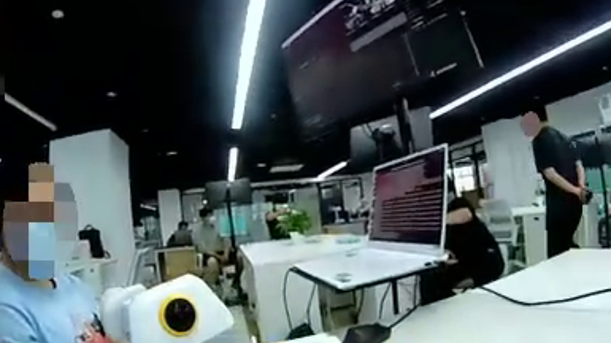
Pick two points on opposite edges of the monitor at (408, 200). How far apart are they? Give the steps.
True size: about 22.3 cm
Edge pixels: (406, 245), (411, 156)
Size in the image = sqrt((411 - 406)^2 + (245 - 156)^2) = 89 px
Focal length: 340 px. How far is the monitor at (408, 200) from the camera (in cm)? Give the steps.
Depth = focal length * true size / size in the image = 340 * 22.3 / 89 = 85.2 cm
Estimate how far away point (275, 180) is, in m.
5.635
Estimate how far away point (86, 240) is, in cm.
343.0
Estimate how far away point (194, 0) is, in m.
2.208
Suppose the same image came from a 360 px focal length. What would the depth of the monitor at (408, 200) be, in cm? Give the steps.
Depth = focal length * true size / size in the image = 360 * 22.3 / 89 = 90.2 cm
